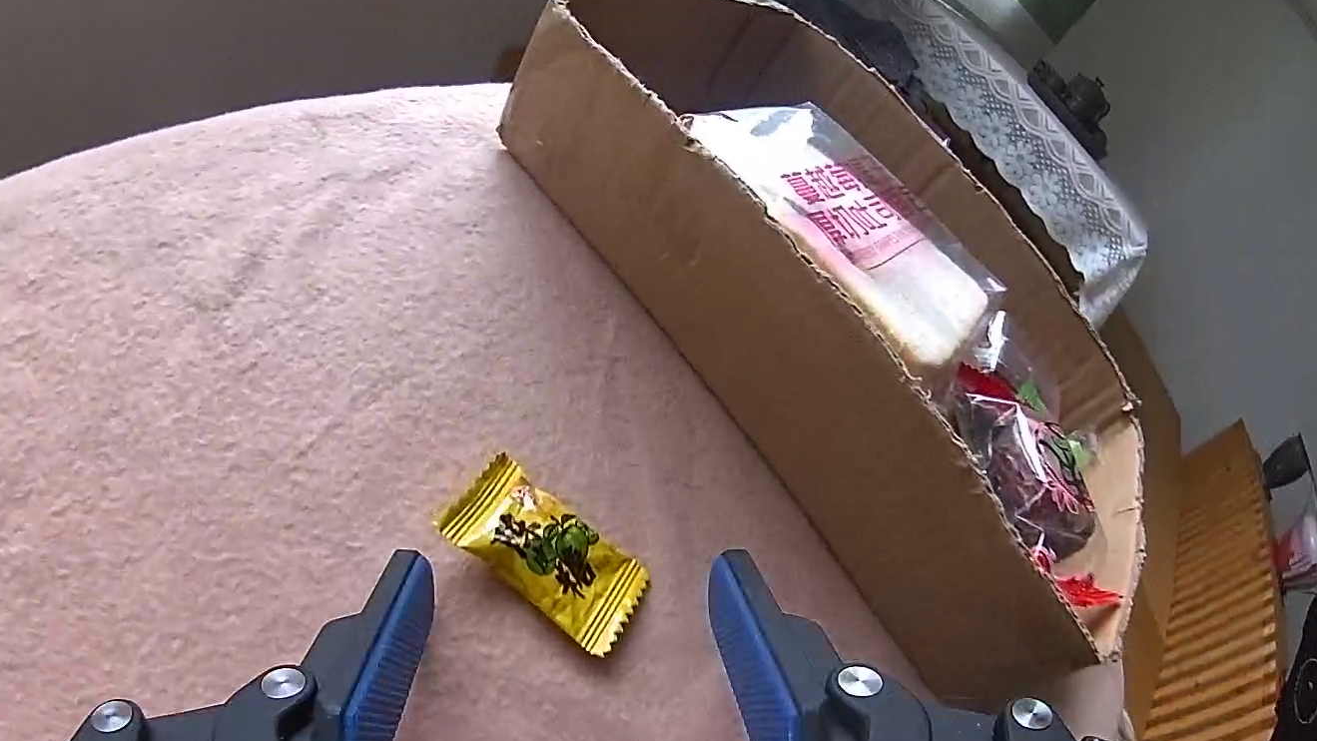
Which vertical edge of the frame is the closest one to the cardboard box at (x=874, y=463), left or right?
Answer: right
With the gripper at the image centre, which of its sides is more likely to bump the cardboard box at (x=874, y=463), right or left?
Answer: right
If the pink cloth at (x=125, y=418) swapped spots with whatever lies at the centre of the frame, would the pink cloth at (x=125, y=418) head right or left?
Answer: right
